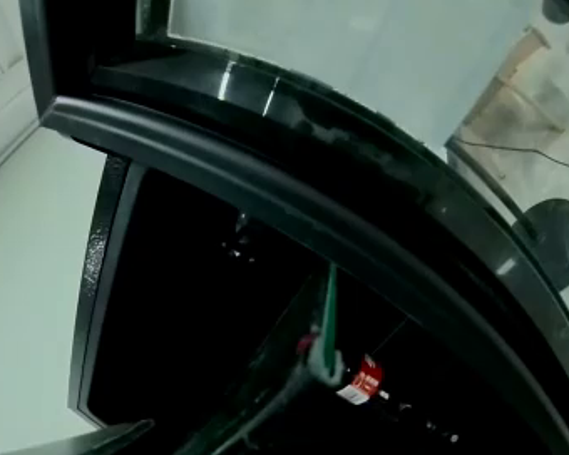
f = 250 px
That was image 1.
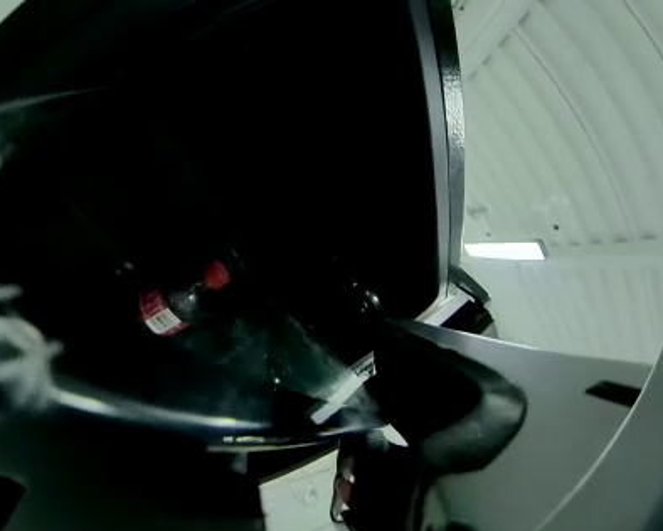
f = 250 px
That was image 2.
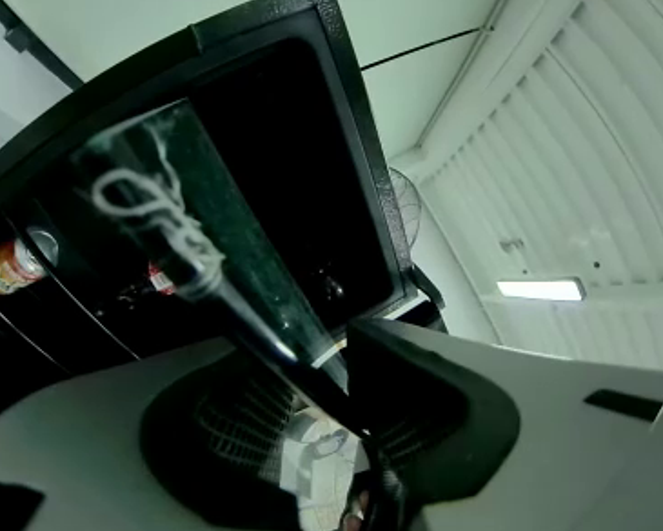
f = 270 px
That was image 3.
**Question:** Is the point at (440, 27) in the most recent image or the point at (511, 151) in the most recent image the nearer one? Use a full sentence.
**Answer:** The nearer to the camera, of the point at (440, 27) in the most recent image and the point at (511, 151) in the most recent image, is the point at (440, 27) in the most recent image.

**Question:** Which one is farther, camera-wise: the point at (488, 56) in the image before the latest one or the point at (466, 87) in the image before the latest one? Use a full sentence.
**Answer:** From the camera's viewpoint, the farther of the point at (488, 56) in the image before the latest one and the point at (466, 87) in the image before the latest one is the point at (466, 87) in the image before the latest one.

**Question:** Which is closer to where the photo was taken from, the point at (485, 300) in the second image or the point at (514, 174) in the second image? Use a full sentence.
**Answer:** The point at (485, 300) in the second image and the point at (514, 174) in the second image differ in depth, and the closer of them is the point at (485, 300) in the second image.

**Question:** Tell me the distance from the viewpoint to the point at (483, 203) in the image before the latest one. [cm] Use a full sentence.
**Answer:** From where the picture was taken, the point at (483, 203) in the image before the latest one is about 262.5 cm away.

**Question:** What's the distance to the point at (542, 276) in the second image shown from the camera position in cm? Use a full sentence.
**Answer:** Relative to the camera, the point at (542, 276) in the second image shown sits at a depth of 241.0 cm.

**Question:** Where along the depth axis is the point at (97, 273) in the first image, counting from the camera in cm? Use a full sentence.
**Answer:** The camera sees the point at (97, 273) in the first image at a depth of 15.1 cm.

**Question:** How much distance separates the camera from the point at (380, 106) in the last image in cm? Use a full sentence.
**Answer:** From the lens, the point at (380, 106) in the last image is about 160.6 cm away.

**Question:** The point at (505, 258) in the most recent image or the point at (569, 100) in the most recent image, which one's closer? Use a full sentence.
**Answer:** Depth-wise, of the point at (569, 100) in the most recent image and the point at (505, 258) in the most recent image, the nearer is the point at (569, 100) in the most recent image.

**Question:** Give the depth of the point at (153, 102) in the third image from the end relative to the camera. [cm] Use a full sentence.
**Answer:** The range from the camera to the point at (153, 102) in the third image from the end is 7.9 cm.

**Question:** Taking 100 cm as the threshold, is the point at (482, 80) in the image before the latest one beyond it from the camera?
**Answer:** yes

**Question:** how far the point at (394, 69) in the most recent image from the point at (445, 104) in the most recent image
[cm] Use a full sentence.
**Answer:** The distance separating the point at (394, 69) in the most recent image and the point at (445, 104) in the most recent image is roughly 102.4 cm.

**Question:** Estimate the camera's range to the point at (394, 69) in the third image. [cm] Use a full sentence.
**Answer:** Looking through the camera, the point at (394, 69) in the third image is about 127.0 cm away.

